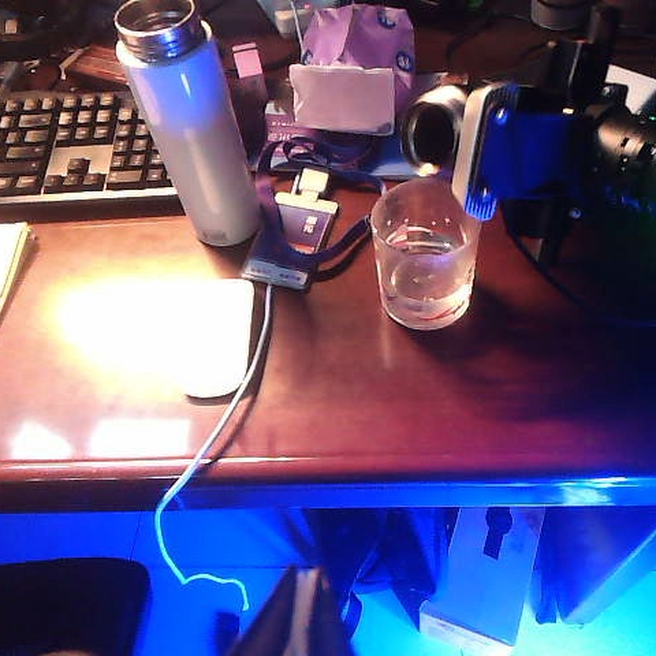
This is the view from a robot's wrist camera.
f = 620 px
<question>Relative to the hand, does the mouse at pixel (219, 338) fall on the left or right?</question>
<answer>left</answer>
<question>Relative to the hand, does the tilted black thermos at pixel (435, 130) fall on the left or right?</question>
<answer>right</answer>
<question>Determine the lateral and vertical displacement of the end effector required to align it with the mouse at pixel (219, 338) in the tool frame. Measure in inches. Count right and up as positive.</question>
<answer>(-4.4, -6.5)</answer>
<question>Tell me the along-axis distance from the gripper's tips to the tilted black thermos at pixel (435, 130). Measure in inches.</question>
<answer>13.5</answer>
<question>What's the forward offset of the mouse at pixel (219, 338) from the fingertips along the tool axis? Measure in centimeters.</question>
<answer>36.2</answer>
